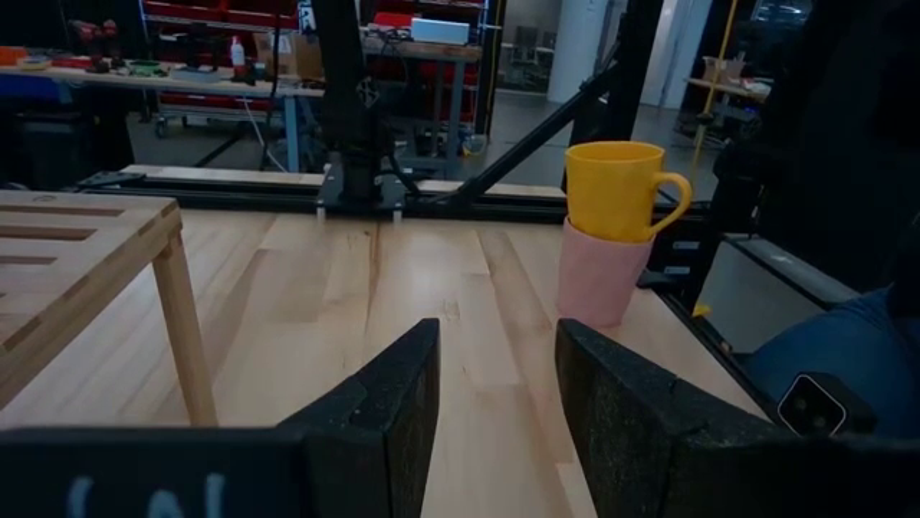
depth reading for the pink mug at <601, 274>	45 centimeters
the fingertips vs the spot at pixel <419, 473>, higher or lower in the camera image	higher
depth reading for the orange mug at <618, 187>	41 centimeters
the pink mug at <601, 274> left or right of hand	right
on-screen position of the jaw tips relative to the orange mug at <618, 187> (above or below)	below
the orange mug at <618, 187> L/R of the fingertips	right
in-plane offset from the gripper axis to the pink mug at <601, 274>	right: 12 centimeters, down: 11 centimeters
